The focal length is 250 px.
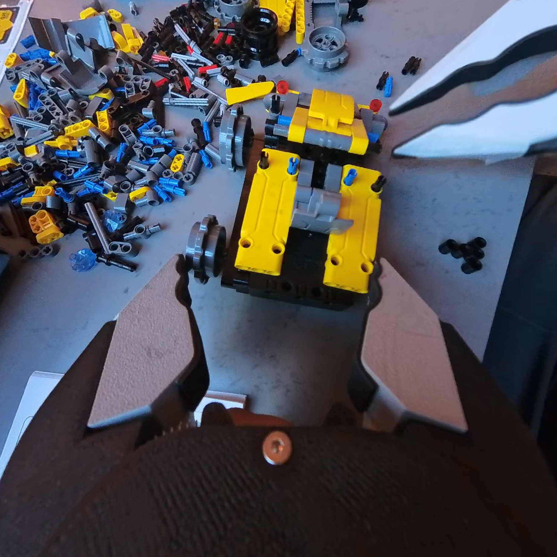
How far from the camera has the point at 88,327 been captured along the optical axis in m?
0.15

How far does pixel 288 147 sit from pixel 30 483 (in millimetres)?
161

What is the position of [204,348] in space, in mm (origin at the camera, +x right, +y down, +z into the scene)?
(-44, 42, 147)

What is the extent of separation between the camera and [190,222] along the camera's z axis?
170 mm

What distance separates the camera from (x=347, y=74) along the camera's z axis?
0.671ft

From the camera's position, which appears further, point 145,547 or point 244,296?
point 244,296

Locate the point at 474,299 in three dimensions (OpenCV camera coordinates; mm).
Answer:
(121, 13, 152)

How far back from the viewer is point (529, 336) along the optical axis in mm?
230

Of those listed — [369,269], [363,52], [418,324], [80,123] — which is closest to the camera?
[418,324]

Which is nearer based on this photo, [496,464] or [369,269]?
[496,464]

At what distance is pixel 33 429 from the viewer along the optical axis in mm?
56

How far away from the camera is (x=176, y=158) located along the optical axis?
18.1cm

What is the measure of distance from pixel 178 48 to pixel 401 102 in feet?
0.65

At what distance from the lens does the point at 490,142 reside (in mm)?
125

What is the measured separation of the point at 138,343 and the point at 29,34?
1.124 feet

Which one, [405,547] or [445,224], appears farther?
[445,224]

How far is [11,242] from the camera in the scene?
6.61 inches

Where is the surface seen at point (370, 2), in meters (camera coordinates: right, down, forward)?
(0.086, -0.260, 0.228)

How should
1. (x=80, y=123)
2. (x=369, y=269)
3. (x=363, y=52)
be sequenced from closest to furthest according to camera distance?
(x=369, y=269) → (x=80, y=123) → (x=363, y=52)

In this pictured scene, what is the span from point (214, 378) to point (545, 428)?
26.5 centimetres

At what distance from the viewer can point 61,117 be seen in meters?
0.18

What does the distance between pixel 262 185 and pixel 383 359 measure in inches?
4.10

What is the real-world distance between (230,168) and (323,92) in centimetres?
7.4
